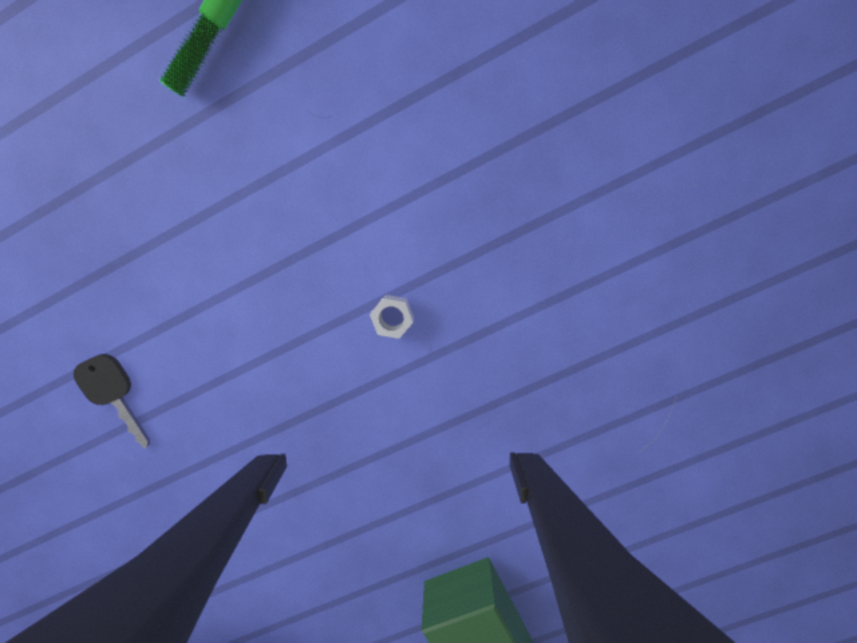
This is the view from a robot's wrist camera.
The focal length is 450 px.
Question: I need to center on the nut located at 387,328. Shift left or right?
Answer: left

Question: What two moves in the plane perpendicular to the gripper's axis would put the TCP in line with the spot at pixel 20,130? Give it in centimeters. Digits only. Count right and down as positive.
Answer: [-19.4, -10.4]

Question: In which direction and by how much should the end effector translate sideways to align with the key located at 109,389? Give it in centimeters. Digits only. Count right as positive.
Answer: -17.0

